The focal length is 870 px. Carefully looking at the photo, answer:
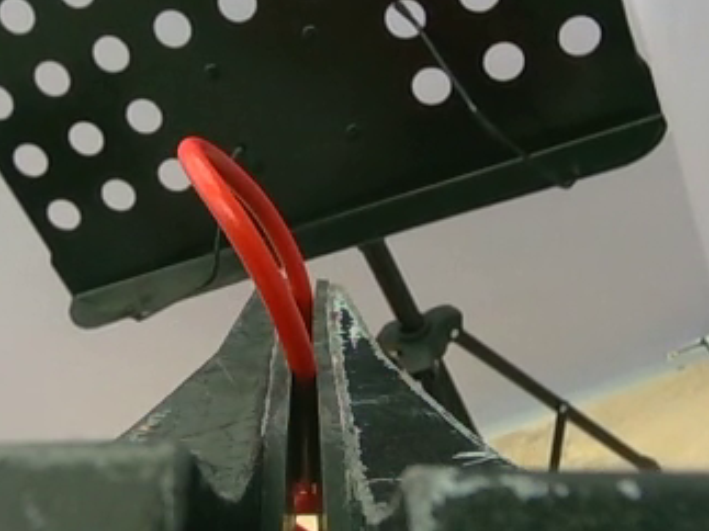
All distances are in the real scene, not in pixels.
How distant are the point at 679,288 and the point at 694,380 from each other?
95 millimetres

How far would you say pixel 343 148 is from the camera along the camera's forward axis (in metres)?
0.519

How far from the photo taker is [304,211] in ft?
1.780

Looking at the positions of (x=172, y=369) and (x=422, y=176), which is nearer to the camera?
(x=422, y=176)

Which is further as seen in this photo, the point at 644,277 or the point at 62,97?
the point at 644,277

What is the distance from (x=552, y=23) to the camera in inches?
18.40

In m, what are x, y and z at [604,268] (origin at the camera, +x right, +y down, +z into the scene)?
(0.256, 0.002, 0.901)

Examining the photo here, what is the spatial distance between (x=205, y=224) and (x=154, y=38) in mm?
125

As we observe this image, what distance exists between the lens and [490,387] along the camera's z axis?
96.0 centimetres

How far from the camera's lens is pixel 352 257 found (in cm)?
87.7

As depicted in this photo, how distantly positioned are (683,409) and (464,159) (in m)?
0.501

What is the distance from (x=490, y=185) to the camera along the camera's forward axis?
0.509m

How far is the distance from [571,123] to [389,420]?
1.425 ft

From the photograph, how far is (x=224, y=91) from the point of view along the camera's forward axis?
0.509 metres

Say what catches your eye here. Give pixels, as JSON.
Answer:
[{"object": "red cable", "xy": [249, 218]}]

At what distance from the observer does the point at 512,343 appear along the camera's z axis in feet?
3.078

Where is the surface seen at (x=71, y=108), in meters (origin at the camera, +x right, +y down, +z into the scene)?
(-0.176, -0.098, 0.524)

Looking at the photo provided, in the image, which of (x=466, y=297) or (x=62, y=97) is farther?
(x=466, y=297)
